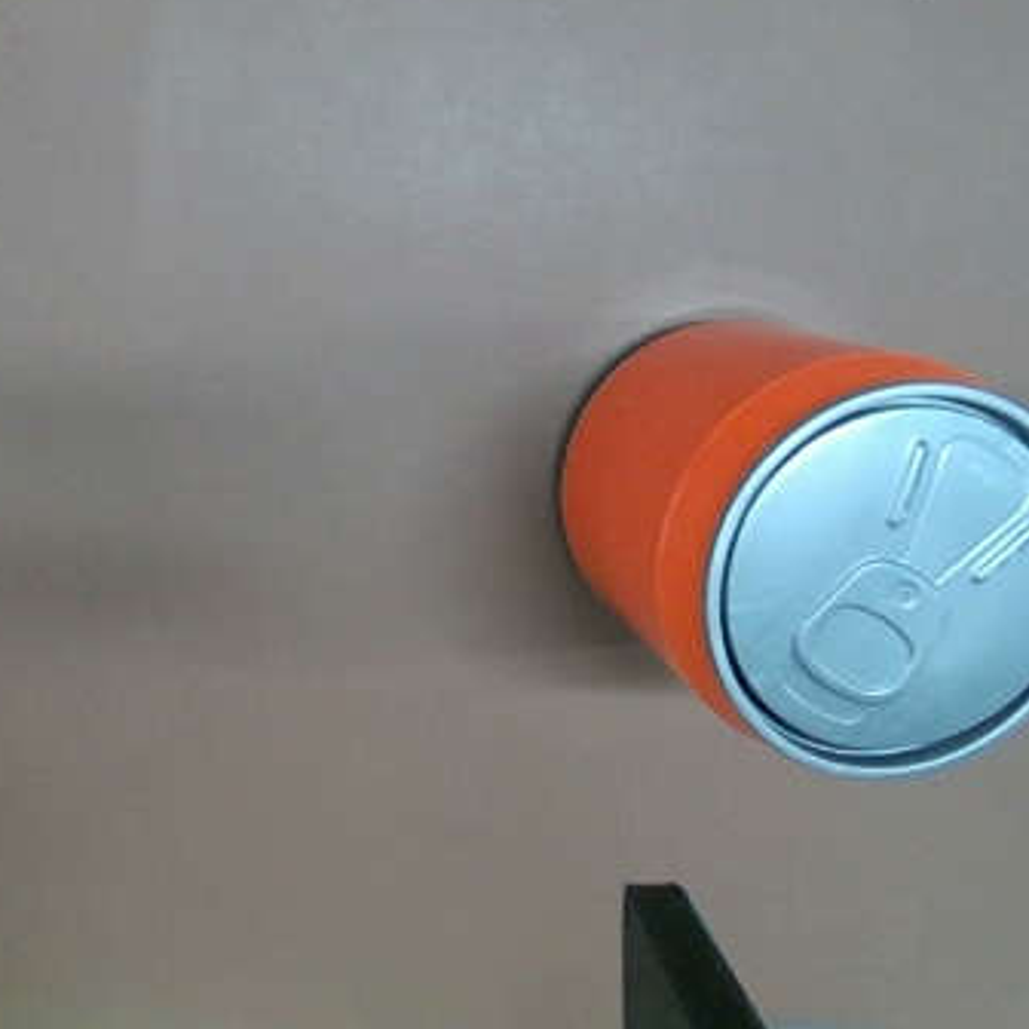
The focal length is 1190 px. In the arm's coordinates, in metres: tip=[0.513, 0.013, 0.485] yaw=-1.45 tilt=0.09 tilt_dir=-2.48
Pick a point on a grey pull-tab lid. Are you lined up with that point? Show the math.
Grey pull-tab lid: pixel (908, 558)
Spot straight below the gripper: (282, 413)
Error right in the image ≈ 0.245 m
Error up in the image ≈ -0.035 m
Image right, in the arm's axes = (cos(yaw), sin(yaw)) = (cos(-1.45), sin(-1.45)) = (0.121, -0.993)
Image up, in the arm's axes = (-sin(yaw), cos(yaw)) = (0.993, 0.121)
Move = error right * image right + error up * image up = 0.245 * (0.121, -0.993) + (-0.035) * (0.993, 0.121) = (-0.005, -0.248) m
Goal = tip + move = (0.513, 0.013) + (-0.005, -0.248) = (0.508, -0.235) m
Length of the move = sqrt((-0.005)^2 + (-0.248)^2) = 0.248 m
Lined up (within 0.02 m)? 0.248 >= 0.02, so no
